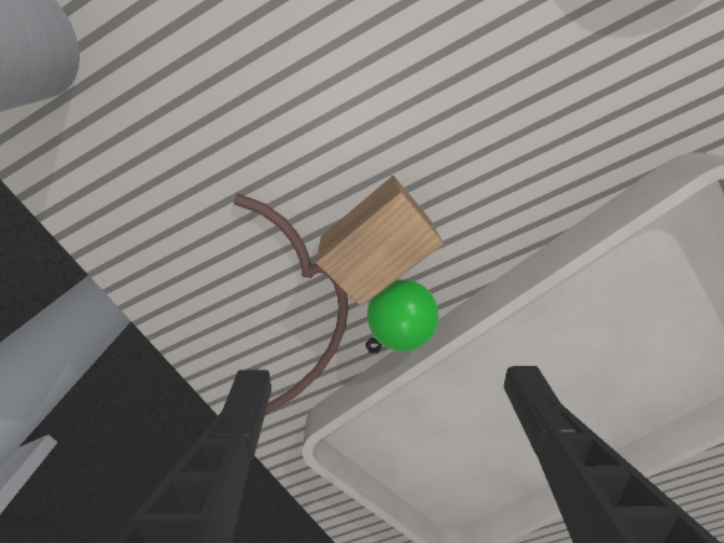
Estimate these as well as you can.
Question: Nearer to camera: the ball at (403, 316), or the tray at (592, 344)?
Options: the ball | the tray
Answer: the ball

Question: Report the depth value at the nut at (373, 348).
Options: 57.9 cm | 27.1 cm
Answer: 27.1 cm

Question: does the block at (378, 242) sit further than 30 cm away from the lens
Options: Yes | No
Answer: No

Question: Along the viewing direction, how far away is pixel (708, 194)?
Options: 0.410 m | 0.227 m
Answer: 0.227 m

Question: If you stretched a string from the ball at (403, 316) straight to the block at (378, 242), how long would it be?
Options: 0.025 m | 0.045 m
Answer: 0.045 m

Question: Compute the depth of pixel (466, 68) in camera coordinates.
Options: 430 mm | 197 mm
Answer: 197 mm

